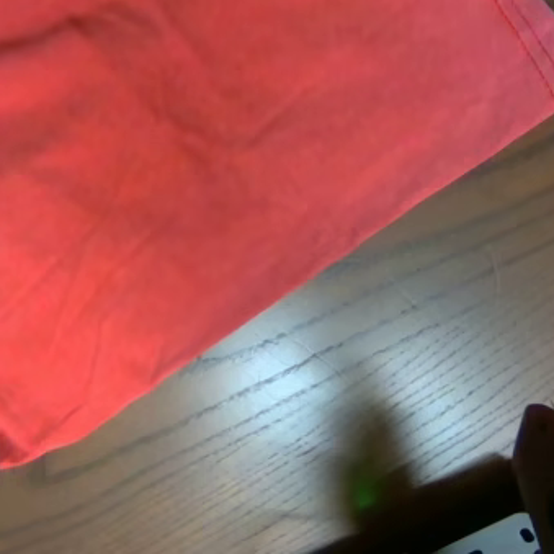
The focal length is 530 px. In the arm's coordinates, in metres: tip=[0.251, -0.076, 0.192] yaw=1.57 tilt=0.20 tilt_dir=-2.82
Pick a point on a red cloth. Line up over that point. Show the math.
Red cloth: at (64, 152)
Where the gripper would land: (276, 231)
Gap right in the image ≈ -0.116 m
Gap up in the image ≈ 0.042 m
Image right, in the arm's axes = (cos(yaw), sin(yaw)) = (cos(1.57), sin(1.57)) = (0.001, 1.000)
Image up, in the arm's axes = (-sin(yaw), cos(yaw)) = (-1.000, 0.001)
Move = gap right × image right + gap up × image up = -0.116 × (0.001, 1.000) + 0.042 × (-1.000, 0.001) = (-0.042, -0.116) m
New position = tip + move = (0.251, -0.076) + (-0.042, -0.116) = (0.209, -0.192) m
Length of the move = √((-0.042)² + (-0.116)²) = 0.123 m
Lined up to begin with (within 0.02 m)? 0.123 ≥ 0.02, so no
